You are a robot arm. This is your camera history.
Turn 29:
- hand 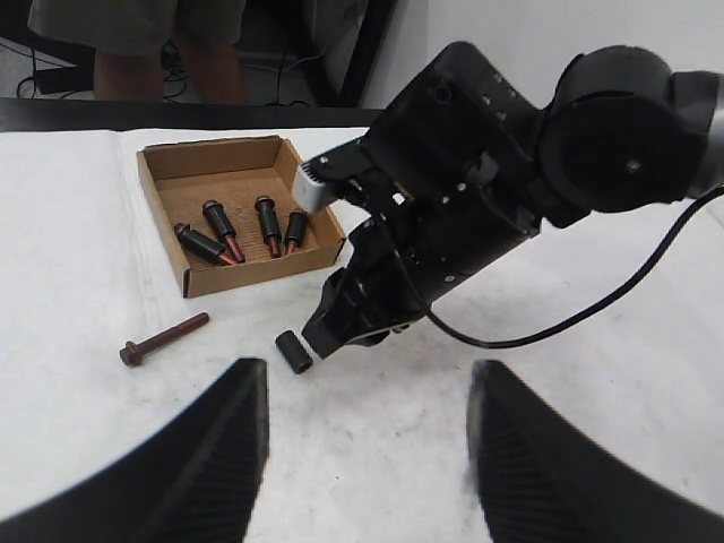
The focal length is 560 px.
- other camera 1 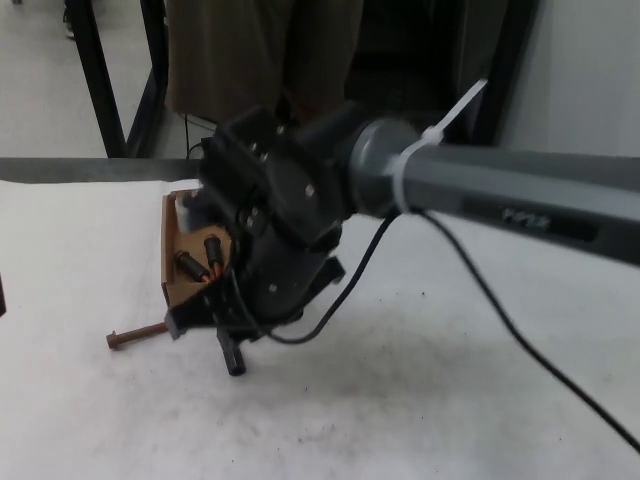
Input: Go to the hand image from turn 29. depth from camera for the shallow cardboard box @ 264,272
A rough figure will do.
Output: 0.50 metres
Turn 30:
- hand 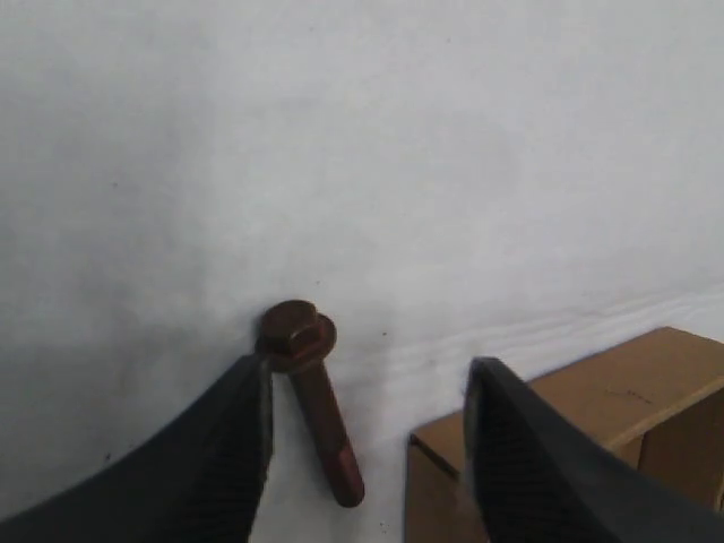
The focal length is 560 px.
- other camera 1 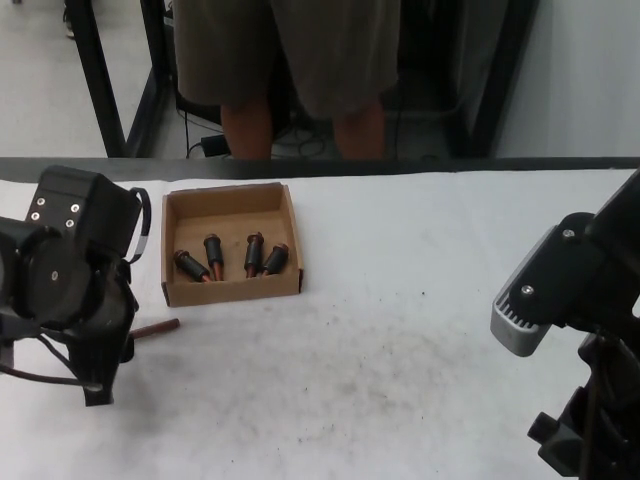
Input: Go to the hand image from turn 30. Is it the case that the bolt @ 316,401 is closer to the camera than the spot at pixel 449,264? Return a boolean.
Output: true
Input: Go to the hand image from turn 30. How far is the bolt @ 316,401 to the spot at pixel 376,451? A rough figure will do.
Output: 0.04 metres
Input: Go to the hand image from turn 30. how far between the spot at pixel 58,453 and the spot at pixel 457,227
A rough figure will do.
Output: 0.12 metres
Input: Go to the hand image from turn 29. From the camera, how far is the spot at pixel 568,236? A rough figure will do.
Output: 0.70 metres
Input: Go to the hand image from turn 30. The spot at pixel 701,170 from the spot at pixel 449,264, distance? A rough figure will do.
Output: 0.15 metres
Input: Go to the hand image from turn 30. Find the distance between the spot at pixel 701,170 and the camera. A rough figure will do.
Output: 0.25 metres
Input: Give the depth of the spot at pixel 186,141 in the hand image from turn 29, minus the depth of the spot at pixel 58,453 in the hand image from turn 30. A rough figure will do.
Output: 0.49 metres
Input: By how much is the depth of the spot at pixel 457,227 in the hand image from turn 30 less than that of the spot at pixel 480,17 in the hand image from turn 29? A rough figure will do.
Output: 1.06 metres
